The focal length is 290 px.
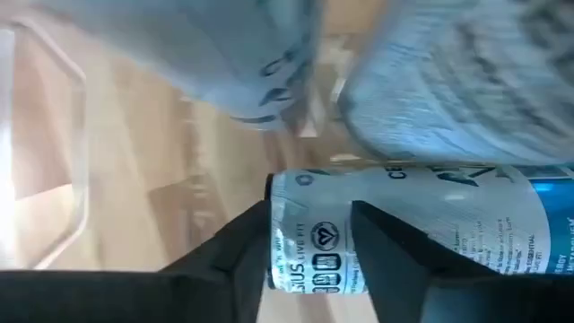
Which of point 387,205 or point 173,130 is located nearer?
point 387,205

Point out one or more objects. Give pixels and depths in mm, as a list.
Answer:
- pale blue label (430, 215): 108 mm

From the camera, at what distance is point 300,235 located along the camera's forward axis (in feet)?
0.341

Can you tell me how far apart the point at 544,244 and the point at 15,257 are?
27.3 centimetres

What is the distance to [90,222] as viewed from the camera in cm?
17.5

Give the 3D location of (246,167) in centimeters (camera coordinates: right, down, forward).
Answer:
(-2.5, 0.2, 17.2)

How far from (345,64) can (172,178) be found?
0.401 ft

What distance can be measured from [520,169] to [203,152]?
0.511 feet

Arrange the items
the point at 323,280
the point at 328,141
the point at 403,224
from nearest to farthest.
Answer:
the point at 403,224 → the point at 323,280 → the point at 328,141

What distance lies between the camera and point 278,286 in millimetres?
109

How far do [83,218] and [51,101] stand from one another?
74mm

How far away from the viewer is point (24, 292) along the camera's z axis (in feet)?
0.115

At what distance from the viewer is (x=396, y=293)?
72 millimetres

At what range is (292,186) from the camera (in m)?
0.112

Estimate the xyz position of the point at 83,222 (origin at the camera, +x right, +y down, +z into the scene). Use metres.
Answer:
(-0.125, 0.036, 0.175)

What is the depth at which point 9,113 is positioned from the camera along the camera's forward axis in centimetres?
17.6

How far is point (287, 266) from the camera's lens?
104 mm

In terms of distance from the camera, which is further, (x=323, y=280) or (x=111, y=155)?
(x=111, y=155)
